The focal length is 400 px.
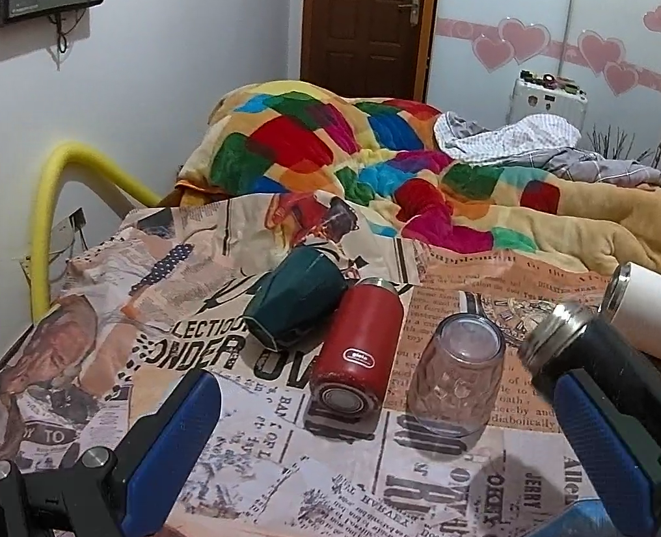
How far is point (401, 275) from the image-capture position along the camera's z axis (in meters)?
0.590

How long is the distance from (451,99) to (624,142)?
105.1 centimetres

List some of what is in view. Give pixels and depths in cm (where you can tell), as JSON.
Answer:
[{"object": "colourful patchwork quilt", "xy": [451, 179], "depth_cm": 82.4}, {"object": "dark green cup", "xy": [293, 306], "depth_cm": 34.7}, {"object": "clear glass cup", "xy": [455, 376]}, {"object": "yellow padded rail", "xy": [55, 169], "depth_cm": 99.6}, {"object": "red flask", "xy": [358, 353], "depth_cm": 29.5}, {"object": "newspaper-print sheet", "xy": [321, 498], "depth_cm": 25.7}]

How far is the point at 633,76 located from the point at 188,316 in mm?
2346

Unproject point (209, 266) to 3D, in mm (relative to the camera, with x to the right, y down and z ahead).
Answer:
(-198, -2, 634)

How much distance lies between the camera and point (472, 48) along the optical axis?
1.786m

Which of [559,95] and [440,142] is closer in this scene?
[440,142]

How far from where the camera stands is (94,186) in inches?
48.58

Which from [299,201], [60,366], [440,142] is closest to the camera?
[60,366]

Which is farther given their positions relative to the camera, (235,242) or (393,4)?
(393,4)

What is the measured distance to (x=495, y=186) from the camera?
784 mm

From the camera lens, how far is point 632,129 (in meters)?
1.663

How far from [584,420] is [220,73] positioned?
2.206m

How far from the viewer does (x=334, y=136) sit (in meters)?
0.865

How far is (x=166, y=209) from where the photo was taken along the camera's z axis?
77.2 cm

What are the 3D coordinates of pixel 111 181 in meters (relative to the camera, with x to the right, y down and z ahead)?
(-0.806, -0.306, 1.274)

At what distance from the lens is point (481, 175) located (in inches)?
32.14

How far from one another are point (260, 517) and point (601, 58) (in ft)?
7.702
